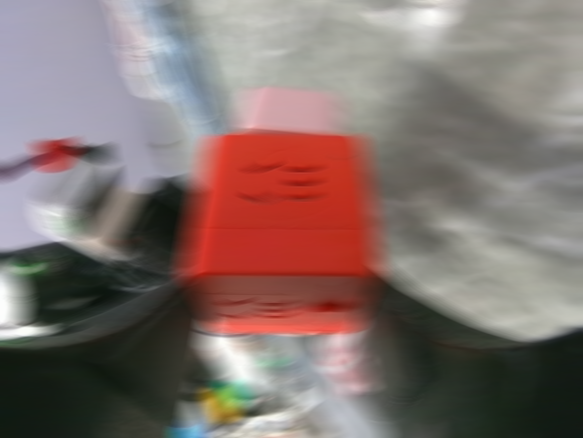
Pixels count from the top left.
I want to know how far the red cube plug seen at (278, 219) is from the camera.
114 millimetres
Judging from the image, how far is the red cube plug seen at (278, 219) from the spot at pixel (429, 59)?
112 millimetres
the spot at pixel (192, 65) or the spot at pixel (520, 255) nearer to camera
The spot at pixel (520, 255)
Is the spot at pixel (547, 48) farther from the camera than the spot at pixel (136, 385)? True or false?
True
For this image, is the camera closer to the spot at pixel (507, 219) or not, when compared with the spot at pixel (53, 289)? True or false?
True
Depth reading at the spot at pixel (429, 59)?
165 millimetres
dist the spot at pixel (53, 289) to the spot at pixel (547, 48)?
332 millimetres
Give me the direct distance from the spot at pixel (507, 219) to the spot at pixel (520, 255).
21 millimetres
